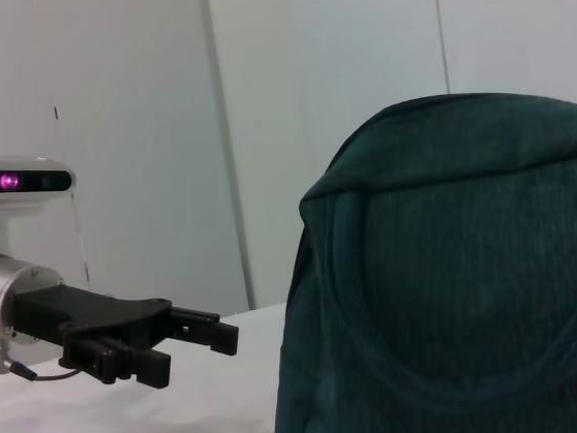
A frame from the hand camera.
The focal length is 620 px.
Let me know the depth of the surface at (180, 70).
1.454 meters

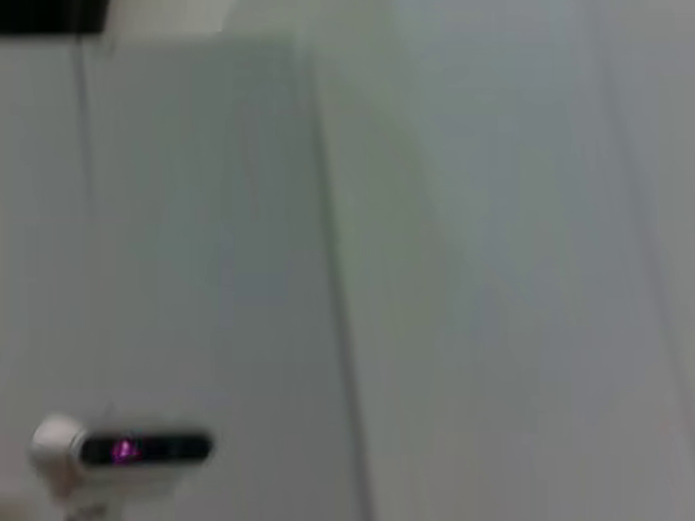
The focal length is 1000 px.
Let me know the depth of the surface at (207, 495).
1.520 meters

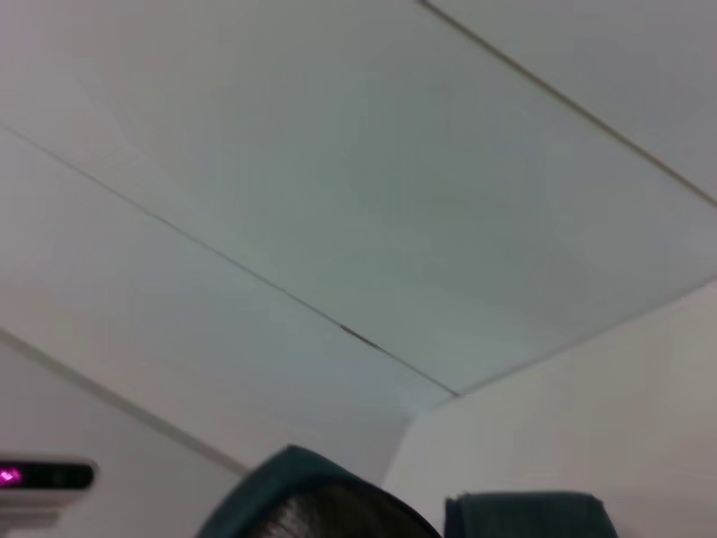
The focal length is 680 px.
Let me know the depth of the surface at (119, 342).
1.005 meters

